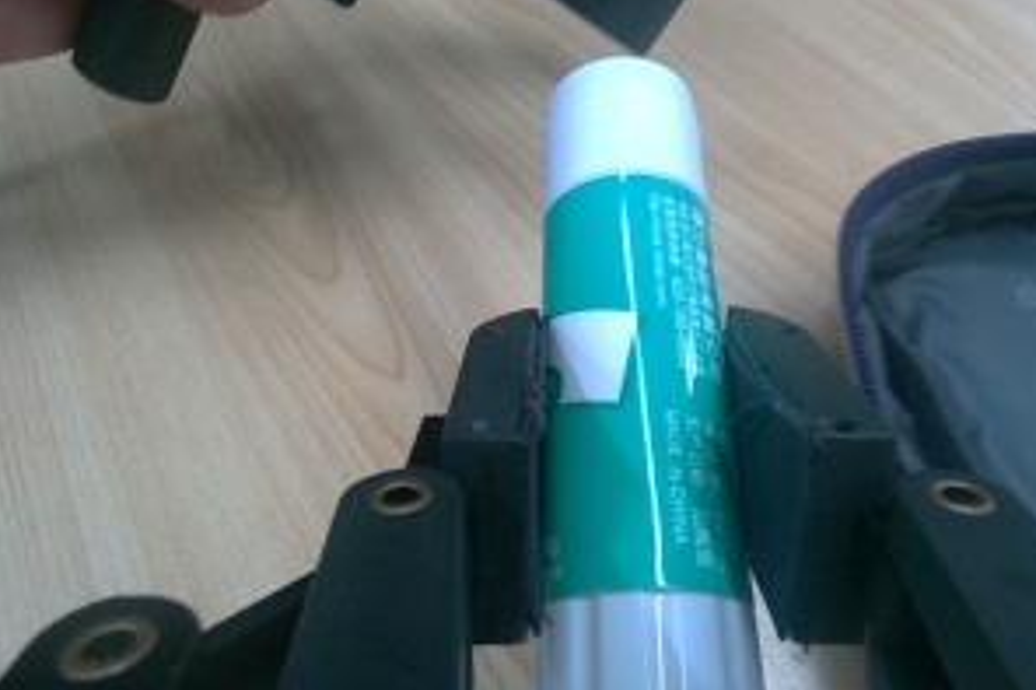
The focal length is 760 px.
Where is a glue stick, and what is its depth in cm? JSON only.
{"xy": [649, 656], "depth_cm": 7.3}
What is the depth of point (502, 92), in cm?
25.6
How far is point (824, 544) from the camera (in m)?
0.075
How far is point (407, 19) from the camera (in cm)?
28.6
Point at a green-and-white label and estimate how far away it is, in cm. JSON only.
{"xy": [638, 485], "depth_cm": 8.3}
